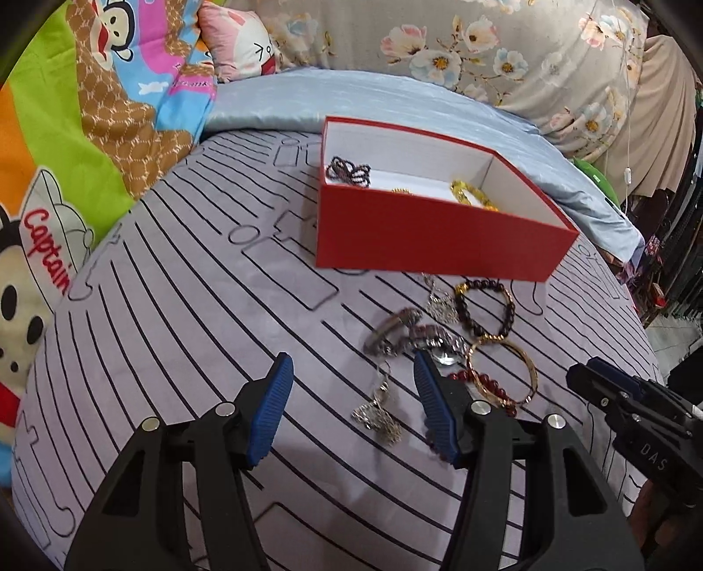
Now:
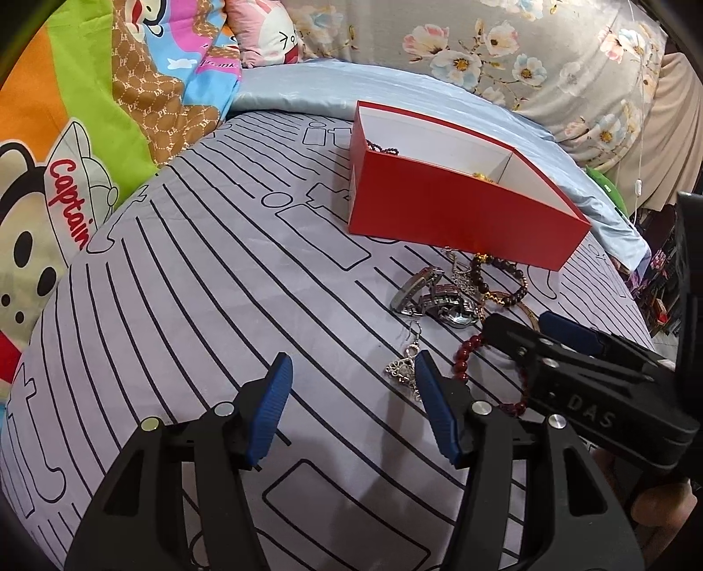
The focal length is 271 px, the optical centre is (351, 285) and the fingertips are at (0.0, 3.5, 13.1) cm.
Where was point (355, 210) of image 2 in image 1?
[320, 244]
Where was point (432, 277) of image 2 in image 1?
[410, 319]
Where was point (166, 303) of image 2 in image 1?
[140, 352]
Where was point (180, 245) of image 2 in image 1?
[151, 291]
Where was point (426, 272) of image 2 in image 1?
[403, 313]
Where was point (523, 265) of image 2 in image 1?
[505, 280]
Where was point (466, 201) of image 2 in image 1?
[439, 226]
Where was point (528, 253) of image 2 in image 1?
[512, 267]
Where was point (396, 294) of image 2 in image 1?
[369, 335]
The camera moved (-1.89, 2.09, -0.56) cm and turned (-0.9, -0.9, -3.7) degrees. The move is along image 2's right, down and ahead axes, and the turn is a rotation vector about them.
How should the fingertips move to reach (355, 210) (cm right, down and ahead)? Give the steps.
Same point in image 1: (320, 244)
Lens distortion: small
Corrected for the turn = (320, 244) rotated by (0.9, 0.9, 3.7) degrees = (327, 238)
Shift in x = 327 - 355 = -28 px
Pixels from centre = 327 - 351 = -24 px
Depth = (focal length × move right - pixels from centre × move ahead) / shift = (271 × (-1.89) - (-24) × (-0.56)) / (-28) = (-512.19 - 13.44) / (-28) = -525.63 / (-28) = 18.8 cm
Right of the camera = (x - centre x) × depth / focal length = (355 - 351) × 18.8 / 271 = 0.3 cm
Down from the camera = (y - centre y) × depth / focal length = (210 - 285) × 18.8 / 271 = -5.2 cm
Offset = (right, down, depth) - fingertips = (0.3, -5.2, 18.8) - (0.0, 3.5, 13.1) = (0.3, -8.7, 5.7) cm
Would the fingertips close on that exact spot? no
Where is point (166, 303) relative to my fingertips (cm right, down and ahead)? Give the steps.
Same point in image 1: (140, 352)
Lens distortion: too large to triangulate
Depth ≈ 13.1 cm
Right of the camera ≈ -10.8 cm
Down from the camera ≈ 1.1 cm
Offset = (right, down, depth) - fingertips = (-10.8, 1.1, 13.1) - (0.0, 3.5, 13.1) = (-10.8, -2.4, 0.0) cm
Would the fingertips close on that exact spot? no
